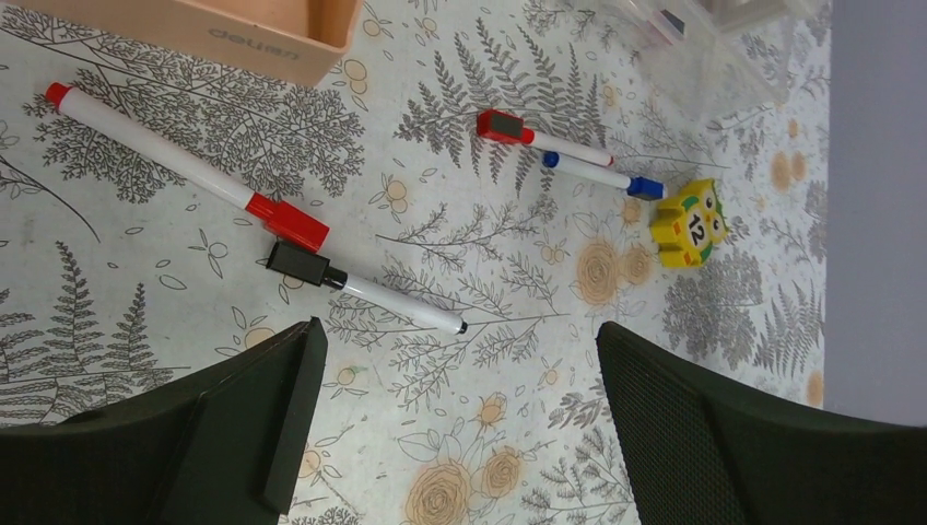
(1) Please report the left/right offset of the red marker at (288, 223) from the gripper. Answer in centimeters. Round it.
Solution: left 7
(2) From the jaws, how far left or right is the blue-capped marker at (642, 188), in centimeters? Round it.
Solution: right 12
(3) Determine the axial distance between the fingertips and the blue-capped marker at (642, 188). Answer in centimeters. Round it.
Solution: 17
